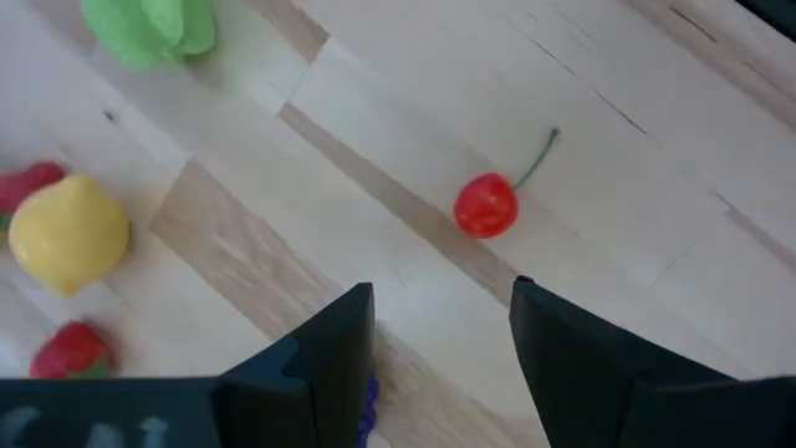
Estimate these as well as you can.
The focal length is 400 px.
Right or left: which direction should I push the yellow lemon @ (69, 230) to widen its gap from the photo's centre line?
left
Which way would a fan aimed from the red cherry @ (484, 204) at the yellow lemon @ (69, 230) push the air, left or right as seen by the camera?
left
